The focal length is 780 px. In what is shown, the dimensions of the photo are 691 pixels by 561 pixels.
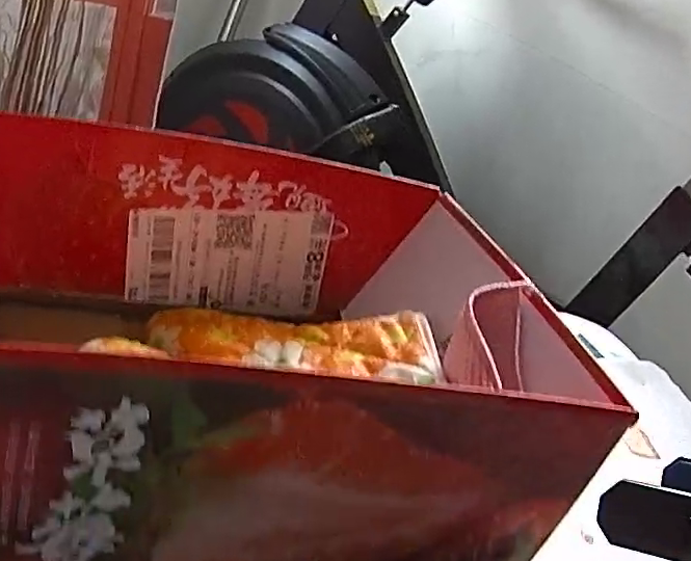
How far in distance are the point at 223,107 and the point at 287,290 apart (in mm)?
822

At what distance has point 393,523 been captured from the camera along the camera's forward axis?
1.086 feet

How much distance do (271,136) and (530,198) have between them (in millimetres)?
448

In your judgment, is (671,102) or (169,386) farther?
(671,102)

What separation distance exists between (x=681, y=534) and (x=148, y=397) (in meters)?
0.173

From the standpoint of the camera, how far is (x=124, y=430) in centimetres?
25.3

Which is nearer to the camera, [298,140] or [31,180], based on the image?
[31,180]

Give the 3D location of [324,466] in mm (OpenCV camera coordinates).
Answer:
(-8, 72, 296)

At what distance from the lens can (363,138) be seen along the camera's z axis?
1125 mm

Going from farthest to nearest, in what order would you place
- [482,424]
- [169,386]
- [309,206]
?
[309,206] → [482,424] → [169,386]

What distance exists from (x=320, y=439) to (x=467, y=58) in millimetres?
1176

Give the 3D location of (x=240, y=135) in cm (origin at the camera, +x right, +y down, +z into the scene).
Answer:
(-16.4, -24.1, 125.8)

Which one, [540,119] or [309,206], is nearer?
[309,206]

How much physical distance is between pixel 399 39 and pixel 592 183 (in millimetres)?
437

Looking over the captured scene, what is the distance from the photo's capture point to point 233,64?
4.064 ft

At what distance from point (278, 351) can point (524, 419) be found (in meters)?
0.171

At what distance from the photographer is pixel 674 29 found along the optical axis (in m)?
1.128

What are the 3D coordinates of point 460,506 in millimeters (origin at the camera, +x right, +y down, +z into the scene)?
(55, 101, 343)

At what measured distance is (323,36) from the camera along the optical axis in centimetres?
117.4

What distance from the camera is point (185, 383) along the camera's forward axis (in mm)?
252

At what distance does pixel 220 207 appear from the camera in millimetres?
473

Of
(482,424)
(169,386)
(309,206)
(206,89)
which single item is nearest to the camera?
(169,386)

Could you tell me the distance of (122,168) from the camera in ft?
1.437
